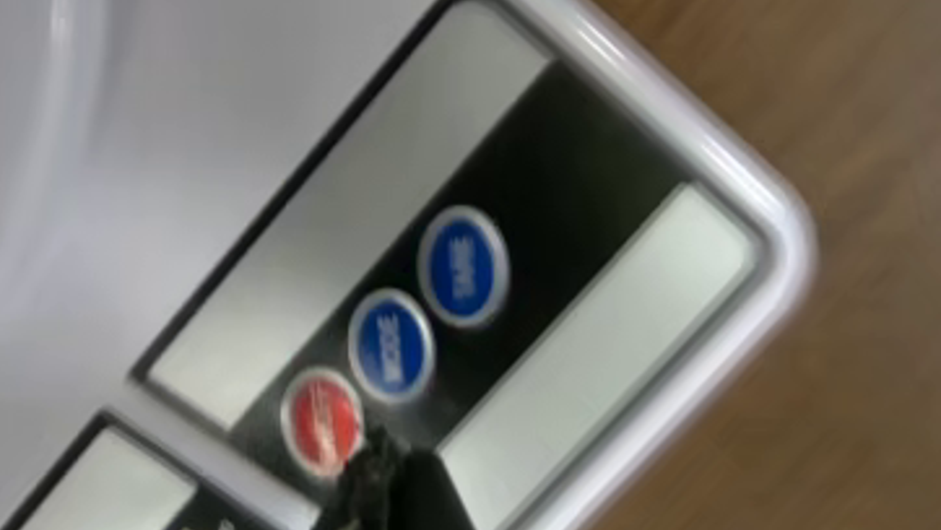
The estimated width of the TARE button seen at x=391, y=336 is 1.1 cm.
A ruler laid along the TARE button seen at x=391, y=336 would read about 1.6 cm.
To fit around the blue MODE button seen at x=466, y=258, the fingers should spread 1.1 cm.
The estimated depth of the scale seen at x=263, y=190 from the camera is 10.7 cm.
